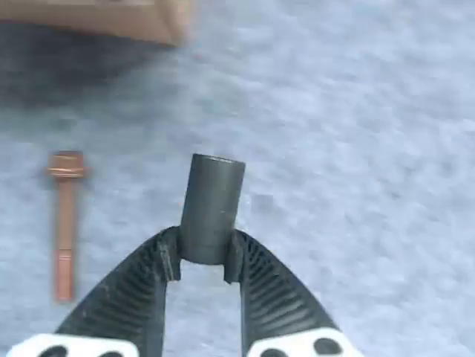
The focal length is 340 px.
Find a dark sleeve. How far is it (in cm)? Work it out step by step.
Position in the image: (211, 204)
Edges: (199, 263), (219, 158)
Apparent size = √((219 - 199)² + (263 - 158)²) = 107 px
True size ≈ 3.6 cm
Distance = focal length · true size / apparent size = 340 · 3.6 / 107 = 11.4 cm
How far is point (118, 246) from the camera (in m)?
0.167
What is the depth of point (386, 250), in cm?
17.0
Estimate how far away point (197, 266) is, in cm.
17.0
